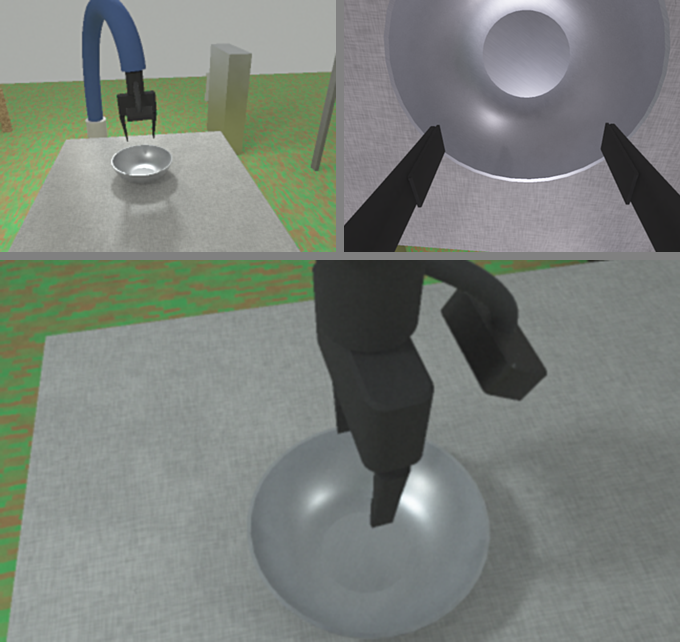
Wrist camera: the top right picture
Pick the nearer of the surface at <596, 46> and the surface at <520, 152>.
Answer:
the surface at <596, 46>
closer one? the surface at <627, 229> / the surface at <464, 13>
Answer:
the surface at <464, 13>
Is the surface at <360, 82> further back in the scene than the surface at <579, 20>?
Answer:
yes
Checking: how far is the bowl near <526, 65> from the surface at <596, 46>?
Answer:
about 60mm
What is the distance between the camera and the bowl near <526, 65>?
Answer:
about 218mm
What's the depth of the surface at <457, 89> in this frame?
Answer:
about 221mm
